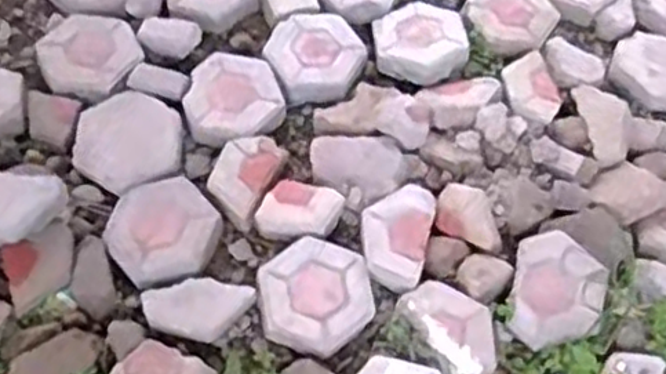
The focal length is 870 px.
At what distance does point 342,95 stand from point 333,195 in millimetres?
269

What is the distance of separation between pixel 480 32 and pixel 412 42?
158 mm

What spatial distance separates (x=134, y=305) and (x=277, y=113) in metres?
0.492

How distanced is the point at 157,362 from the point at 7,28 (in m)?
0.873

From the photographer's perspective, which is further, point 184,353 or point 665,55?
point 665,55

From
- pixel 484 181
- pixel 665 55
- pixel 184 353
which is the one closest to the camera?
pixel 184 353

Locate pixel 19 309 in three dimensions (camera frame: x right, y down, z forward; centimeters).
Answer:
(-55.5, 21.8, 155.1)

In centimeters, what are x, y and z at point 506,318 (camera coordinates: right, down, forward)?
(31.1, 23.4, 155.4)

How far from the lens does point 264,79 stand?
1.815 metres

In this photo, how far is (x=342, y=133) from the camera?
176.7 centimetres

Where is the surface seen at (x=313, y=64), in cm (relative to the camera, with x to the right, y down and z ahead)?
(-4.1, -26.1, 186.1)

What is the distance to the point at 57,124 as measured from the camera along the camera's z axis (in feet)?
5.824

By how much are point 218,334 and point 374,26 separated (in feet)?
2.515

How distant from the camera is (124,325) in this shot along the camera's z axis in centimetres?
156.0

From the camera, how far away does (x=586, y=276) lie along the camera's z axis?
5.088 ft

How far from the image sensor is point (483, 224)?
1662mm

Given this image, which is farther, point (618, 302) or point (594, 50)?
point (594, 50)

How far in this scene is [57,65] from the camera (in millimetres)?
1857

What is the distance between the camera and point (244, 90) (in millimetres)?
1788

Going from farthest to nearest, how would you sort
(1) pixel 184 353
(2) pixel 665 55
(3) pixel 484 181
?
1. (2) pixel 665 55
2. (3) pixel 484 181
3. (1) pixel 184 353

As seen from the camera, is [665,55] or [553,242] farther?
[665,55]

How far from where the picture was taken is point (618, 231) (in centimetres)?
158.5

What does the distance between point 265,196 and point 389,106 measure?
312mm
